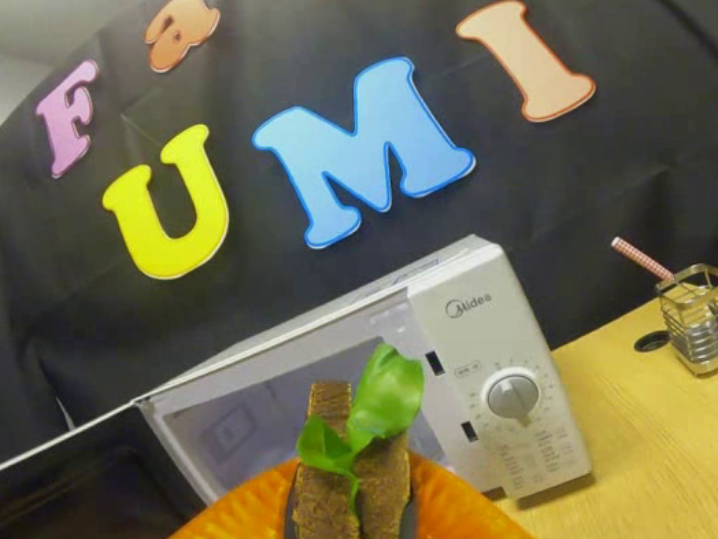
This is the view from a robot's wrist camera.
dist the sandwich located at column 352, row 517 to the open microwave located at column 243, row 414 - 516 millimeters
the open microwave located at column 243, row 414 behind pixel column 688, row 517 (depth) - 361 millimeters
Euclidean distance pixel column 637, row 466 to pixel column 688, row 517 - 98 millimeters
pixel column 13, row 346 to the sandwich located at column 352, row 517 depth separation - 826 millimeters
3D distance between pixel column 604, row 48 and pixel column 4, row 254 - 1569 millimeters
